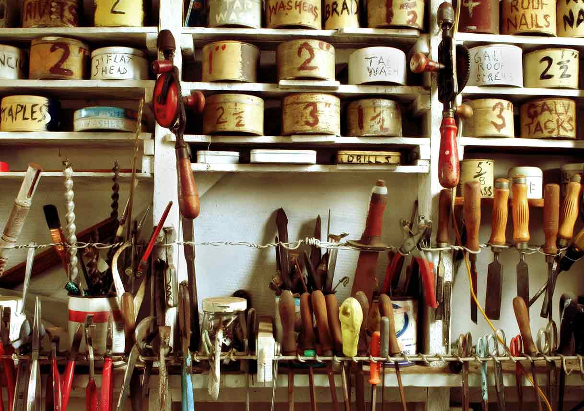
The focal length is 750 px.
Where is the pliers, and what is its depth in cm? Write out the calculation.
Location: (415, 254)
Edges: (407, 220), (426, 304)
Size in pixels = sqrt((426 - 407)^2 + (304 - 220)^2) = 86 px
True size ≈ 14.5 cm
Distance from the camera = focal length * true size / size in pixels = 750 * 14.5 / 86 = 126.5 cm
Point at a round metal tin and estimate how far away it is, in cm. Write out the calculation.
Location: (105, 118)
Edges: (73, 118), (137, 119)
Size in pixels = sqrt((137 - 73)^2 + (119 - 118)^2) = 64 px
True size ≈ 11.2 cm
Distance from the camera = focal length * true size / size in pixels = 750 * 11.2 / 64 = 131.2 cm
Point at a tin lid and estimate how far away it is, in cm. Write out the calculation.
Location: (118, 51)
Edges: (91, 51), (145, 53)
Size in pixels = sqrt((145 - 91)^2 + (53 - 51)^2) = 54 px
True size ≈ 9.4 cm
Distance from the camera = focal length * true size / size in pixels = 750 * 9.4 / 54 = 130.6 cm
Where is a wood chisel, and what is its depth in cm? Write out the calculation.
Location: (496, 248)
Edges: (492, 319), (502, 178)
Size in pixels = sqrt((502 - 492)^2 + (319 - 178)^2) = 141 px
True size ≈ 23.7 cm
Distance from the camera = focal length * true size / size in pixels = 750 * 23.7 / 141 = 126.1 cm
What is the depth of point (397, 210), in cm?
143.1
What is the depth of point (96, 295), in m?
1.241
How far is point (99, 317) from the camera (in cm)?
122.1
